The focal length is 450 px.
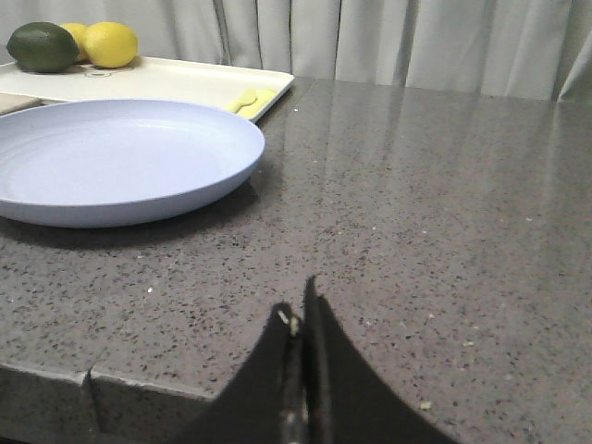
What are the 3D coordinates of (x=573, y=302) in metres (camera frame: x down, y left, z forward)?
(0.050, -0.155, 0.255)

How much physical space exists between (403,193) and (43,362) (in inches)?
10.73

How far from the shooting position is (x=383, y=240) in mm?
302

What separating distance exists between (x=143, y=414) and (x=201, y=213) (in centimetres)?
15.1

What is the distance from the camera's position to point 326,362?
8.3cm

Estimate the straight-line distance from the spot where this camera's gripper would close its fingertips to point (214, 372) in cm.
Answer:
9.6

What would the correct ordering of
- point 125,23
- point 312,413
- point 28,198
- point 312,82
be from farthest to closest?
1. point 125,23
2. point 312,82
3. point 28,198
4. point 312,413

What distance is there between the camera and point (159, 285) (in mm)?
247

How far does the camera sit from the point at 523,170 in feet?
1.41

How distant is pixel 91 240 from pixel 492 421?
235 millimetres

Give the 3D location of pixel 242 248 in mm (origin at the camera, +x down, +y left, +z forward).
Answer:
(23, 31, 283)

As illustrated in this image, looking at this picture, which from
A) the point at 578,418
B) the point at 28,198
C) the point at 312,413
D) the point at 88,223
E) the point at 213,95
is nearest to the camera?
the point at 312,413

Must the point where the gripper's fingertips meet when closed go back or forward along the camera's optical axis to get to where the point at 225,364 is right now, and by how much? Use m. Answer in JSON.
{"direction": "forward", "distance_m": 0.084}

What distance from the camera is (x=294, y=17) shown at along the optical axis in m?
0.71

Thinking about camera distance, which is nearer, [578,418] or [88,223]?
[578,418]

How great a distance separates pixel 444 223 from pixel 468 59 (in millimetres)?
465

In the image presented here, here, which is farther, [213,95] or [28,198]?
[213,95]

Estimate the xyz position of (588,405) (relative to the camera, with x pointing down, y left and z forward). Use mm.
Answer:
(82, -125, 193)

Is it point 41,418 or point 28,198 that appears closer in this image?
point 41,418

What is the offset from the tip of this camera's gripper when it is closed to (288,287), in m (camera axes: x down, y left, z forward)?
(0.010, 0.006, 0.135)

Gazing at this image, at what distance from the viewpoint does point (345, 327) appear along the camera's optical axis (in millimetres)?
225

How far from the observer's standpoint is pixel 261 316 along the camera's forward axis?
22.9 centimetres

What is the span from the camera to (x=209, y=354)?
205 mm

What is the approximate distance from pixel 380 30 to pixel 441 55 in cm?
10.1

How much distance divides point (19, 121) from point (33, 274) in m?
0.20

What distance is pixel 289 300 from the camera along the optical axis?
0.792 ft

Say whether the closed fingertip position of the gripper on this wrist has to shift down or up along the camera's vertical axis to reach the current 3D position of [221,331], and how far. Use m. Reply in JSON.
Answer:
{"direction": "down", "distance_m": 0.026}
